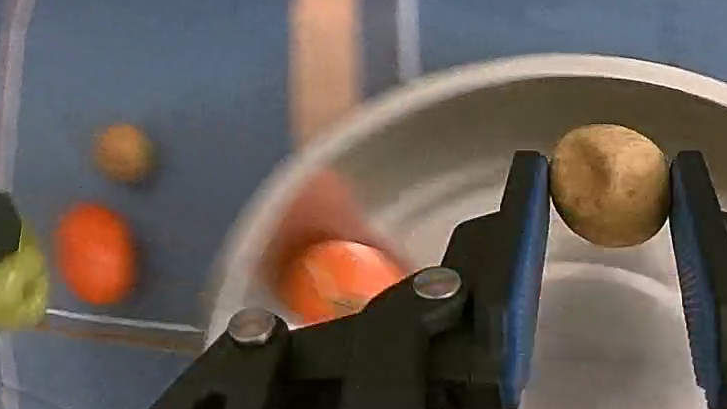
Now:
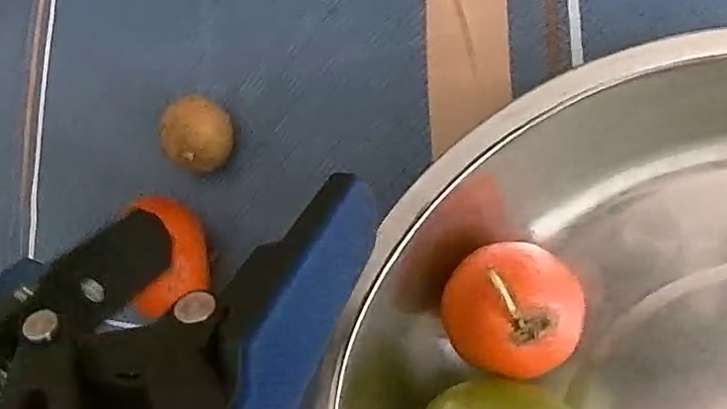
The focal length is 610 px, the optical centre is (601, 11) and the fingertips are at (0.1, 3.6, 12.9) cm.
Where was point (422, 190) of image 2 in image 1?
[261, 196]
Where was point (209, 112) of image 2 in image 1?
[135, 136]
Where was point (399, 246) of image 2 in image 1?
[245, 242]
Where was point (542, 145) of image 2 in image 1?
[362, 159]
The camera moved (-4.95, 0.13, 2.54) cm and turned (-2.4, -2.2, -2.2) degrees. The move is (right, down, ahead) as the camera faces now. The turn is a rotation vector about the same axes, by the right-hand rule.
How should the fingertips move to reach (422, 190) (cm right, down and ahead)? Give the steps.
In image 1: (261, 196)
Lens distortion: too large to triangulate
Depth by eye ≈ 13.6 cm
Right of the camera ≈ -4.2 cm
Down from the camera ≈ 4.2 cm
From the fingertips = (right, down, depth) - fingertips = (-4.2, 4.2, 13.6) - (0.1, 3.6, 12.9) = (-4.3, 0.6, 0.7) cm
Between the fingers? maybe
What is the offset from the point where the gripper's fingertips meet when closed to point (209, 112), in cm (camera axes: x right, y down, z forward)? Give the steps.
In image 1: (135, 136)
Lens distortion: too large to triangulate
Depth by eye ≈ 15.7 cm
Right of the camera ≈ -12.0 cm
Down from the camera ≈ 3.1 cm
From the fingertips = (right, down, depth) - fingertips = (-12.0, 3.1, 15.7) - (0.1, 3.6, 12.9) = (-12.1, -0.5, 2.8) cm
Between the fingers? no
